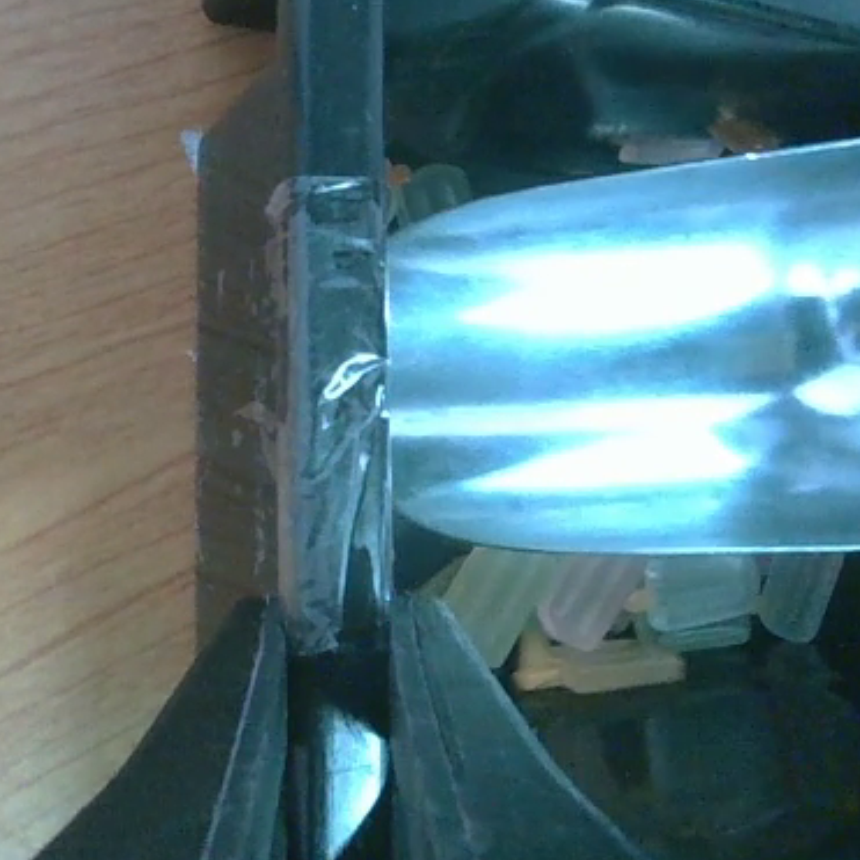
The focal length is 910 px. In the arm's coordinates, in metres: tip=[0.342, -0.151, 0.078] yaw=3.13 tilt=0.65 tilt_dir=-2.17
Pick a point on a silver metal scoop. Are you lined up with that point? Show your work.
Silver metal scoop: pixel (819, 346)
Going straight down, the gripper lands at: (341, 655)
Error right in the picture: about 0.082 m
Error up in the picture: about 0.036 m
Picture right, in the arm's axes = (cos(yaw), sin(yaw)) = (cos(3.13), sin(3.13)) = (-1.000, 0.012)
Picture up, in the arm's axes = (-sin(yaw), cos(yaw)) = (-0.012, -1.000)
Move = error right * picture right + error up * picture up = 0.082 * (-1.000, 0.012) + 0.036 * (-0.012, -1.000) = (-0.082, -0.035) m
Target = tip + move = (0.342, -0.151) + (-0.082, -0.035) = (0.260, -0.186) m
Length of the move = sqrt((-0.082)^2 + (-0.035)^2) = 0.089 m
Lined up (within 0.02 m)? 0.089 >= 0.02, so no
